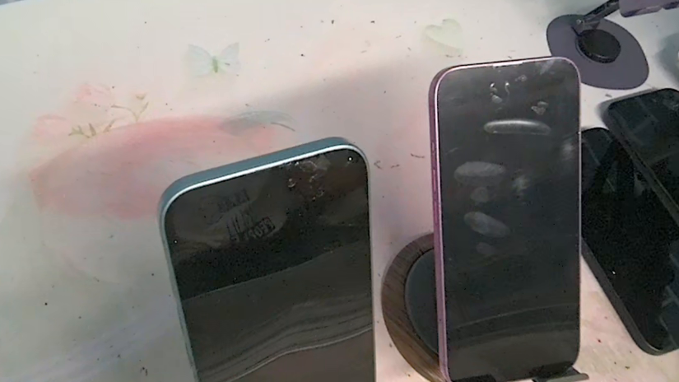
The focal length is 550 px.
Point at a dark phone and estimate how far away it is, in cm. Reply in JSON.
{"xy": [506, 109], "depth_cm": 24.8}
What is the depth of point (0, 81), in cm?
39.7
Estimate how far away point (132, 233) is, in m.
0.343
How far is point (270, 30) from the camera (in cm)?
44.5
